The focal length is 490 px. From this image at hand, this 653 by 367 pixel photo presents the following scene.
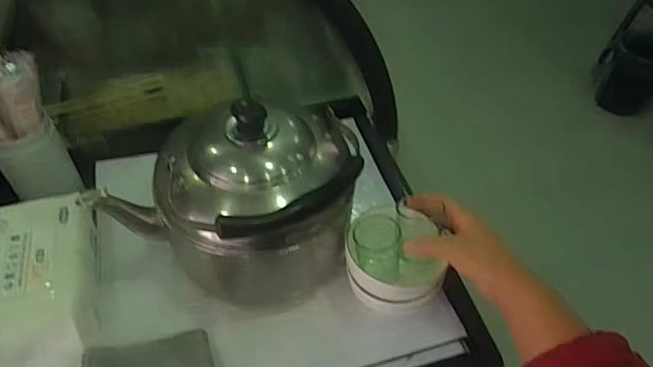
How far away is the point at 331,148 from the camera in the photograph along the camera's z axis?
530 millimetres

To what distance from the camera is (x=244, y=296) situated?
68.0cm

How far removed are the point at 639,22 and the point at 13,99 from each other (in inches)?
105.28

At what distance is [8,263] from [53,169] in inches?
5.70

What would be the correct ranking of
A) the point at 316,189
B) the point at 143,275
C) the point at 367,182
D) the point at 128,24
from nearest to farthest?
the point at 316,189, the point at 143,275, the point at 367,182, the point at 128,24

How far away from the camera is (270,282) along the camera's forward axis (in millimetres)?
679

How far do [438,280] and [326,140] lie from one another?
194 mm

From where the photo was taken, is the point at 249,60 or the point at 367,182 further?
the point at 249,60

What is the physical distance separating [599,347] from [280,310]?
0.406 m

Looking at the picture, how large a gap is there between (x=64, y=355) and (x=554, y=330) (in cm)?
48.5

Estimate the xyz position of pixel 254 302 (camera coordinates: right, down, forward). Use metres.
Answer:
(-0.104, 0.171, 0.681)

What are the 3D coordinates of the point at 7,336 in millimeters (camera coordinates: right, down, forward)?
(-330, 159, 475)

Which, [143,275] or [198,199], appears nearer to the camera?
[198,199]

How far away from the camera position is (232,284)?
0.541 m

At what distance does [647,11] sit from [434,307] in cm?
238.5

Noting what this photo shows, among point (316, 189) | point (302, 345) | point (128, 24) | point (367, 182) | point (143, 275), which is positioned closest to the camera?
point (316, 189)

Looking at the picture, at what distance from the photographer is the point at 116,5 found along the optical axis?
116.7 centimetres

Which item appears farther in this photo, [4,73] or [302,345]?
[302,345]

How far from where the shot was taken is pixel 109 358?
1.577 ft

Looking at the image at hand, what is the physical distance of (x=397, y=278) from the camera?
56.3cm

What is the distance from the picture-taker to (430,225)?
0.560m

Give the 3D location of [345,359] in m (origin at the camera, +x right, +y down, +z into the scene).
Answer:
(0.024, 0.247, 0.664)

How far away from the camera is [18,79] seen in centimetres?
53.1
